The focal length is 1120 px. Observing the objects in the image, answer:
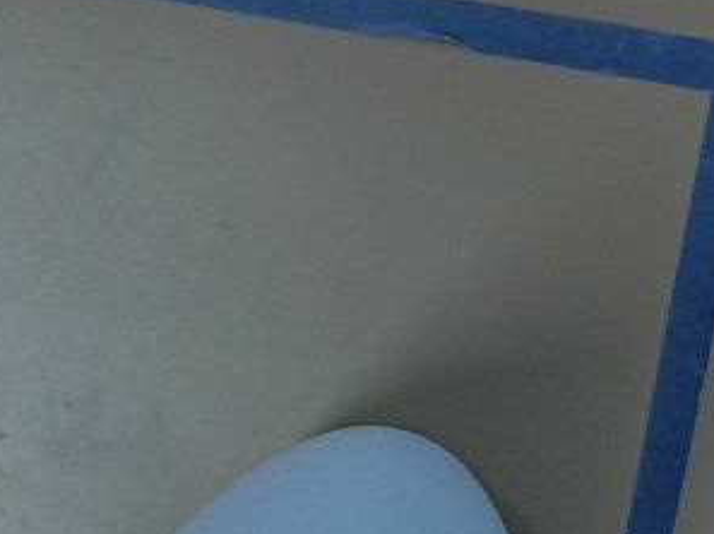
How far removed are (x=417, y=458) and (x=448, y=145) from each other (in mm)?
62

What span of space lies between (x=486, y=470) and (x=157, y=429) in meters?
0.071

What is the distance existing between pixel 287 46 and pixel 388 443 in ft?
0.267

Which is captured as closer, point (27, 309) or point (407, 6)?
point (407, 6)

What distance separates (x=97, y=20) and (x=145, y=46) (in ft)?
0.035

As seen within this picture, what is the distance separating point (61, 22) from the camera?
0.231 meters

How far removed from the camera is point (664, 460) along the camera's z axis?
229mm

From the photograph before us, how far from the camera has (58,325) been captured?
244 mm

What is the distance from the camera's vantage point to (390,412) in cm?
23.6

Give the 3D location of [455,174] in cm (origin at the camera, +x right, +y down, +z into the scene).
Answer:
(2.0, -1.9, 22.5)

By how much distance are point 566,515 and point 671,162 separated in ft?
0.257

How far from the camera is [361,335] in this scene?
234mm

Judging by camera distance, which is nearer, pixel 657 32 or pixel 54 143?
pixel 657 32

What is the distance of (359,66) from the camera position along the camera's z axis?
0.734 ft

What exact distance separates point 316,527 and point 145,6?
114 millimetres

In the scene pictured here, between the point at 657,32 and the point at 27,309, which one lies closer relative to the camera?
the point at 657,32

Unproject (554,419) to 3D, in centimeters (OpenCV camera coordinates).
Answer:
(4.1, 3.2, 23.1)

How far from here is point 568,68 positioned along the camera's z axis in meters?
0.217

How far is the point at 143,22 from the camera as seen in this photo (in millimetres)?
229

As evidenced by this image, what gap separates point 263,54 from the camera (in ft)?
0.743

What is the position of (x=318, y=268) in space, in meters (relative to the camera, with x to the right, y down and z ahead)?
(-0.008, 0.000, 0.233)
